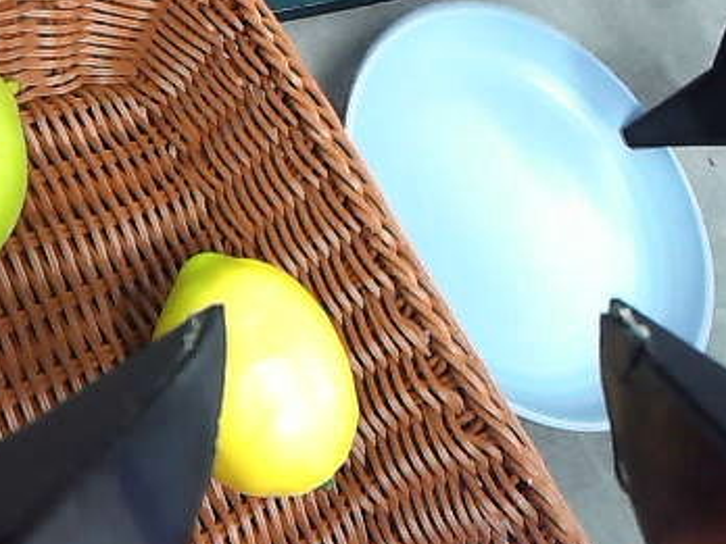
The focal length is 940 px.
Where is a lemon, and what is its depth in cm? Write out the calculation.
Location: (265, 372)
Opposite edges: (212, 252), (313, 488)
Size in the image = √((313 - 212)² + (488 - 252)²) = 257 px
True size ≈ 7.8 cm
Depth = focal length × true size / size in the image = 940 × 7.8 / 257 = 28.5 cm
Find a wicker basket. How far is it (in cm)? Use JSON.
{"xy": [46, 267], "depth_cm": 31.5}
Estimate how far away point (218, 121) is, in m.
0.35
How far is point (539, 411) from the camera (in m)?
0.39
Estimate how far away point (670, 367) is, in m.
0.11
